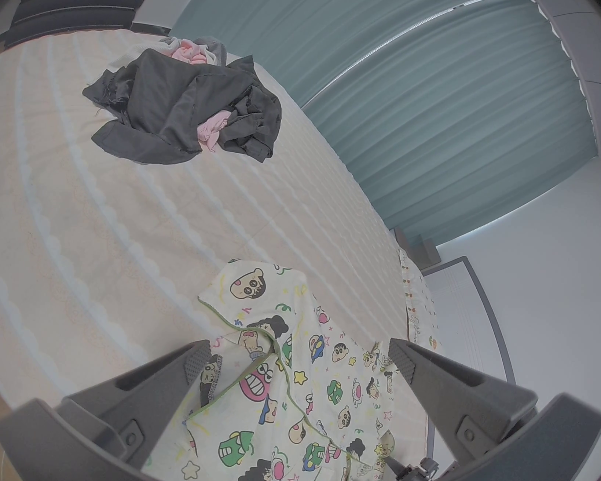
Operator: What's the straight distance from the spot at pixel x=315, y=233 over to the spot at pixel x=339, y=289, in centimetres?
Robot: 15.5
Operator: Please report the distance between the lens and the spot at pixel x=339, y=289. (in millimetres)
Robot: 460
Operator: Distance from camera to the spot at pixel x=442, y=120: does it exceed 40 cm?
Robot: Yes
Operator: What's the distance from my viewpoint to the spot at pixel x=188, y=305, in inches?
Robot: 7.8
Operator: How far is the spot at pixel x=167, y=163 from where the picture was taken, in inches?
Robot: 10.0
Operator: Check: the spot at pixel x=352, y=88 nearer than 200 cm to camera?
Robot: Yes
